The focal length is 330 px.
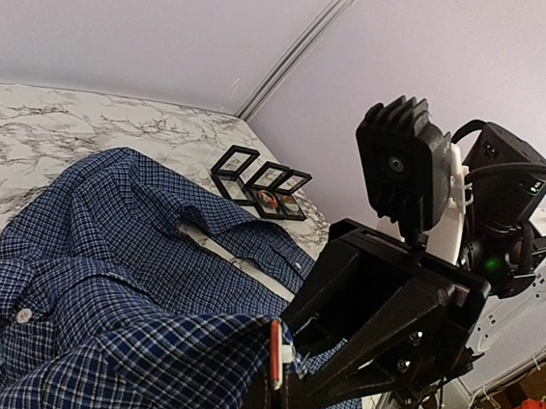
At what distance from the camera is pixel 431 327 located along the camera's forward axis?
0.13 metres

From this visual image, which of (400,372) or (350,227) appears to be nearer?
(400,372)

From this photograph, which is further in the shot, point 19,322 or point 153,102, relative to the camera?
point 153,102

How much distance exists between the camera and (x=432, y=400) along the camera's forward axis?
0.51 meters

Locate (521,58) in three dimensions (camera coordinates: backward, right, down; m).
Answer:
(-0.539, 0.559, -0.337)

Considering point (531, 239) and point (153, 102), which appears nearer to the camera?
point (531, 239)

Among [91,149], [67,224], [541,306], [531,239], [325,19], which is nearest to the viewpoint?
[531,239]

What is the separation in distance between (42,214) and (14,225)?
3.3 cm

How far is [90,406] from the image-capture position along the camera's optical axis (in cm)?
11.3

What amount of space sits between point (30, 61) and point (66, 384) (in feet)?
1.70

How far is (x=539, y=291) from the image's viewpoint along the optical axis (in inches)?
13.94

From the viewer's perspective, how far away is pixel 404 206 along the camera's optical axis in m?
0.14

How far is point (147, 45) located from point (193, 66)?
0.453 ft

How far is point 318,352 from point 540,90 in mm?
750

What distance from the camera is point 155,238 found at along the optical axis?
1.262 ft

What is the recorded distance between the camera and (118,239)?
343 millimetres

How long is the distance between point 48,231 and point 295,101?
0.72 meters

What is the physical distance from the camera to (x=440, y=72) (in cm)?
65.1

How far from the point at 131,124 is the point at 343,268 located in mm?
488

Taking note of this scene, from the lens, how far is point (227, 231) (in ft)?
1.58

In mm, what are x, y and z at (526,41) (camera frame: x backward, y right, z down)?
(-525, 575, -377)

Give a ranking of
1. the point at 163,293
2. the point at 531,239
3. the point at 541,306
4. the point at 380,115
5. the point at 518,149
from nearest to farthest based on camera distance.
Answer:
the point at 380,115 < the point at 518,149 < the point at 531,239 < the point at 163,293 < the point at 541,306

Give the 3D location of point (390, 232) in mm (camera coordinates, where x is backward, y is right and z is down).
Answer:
(-190, 72, 17)
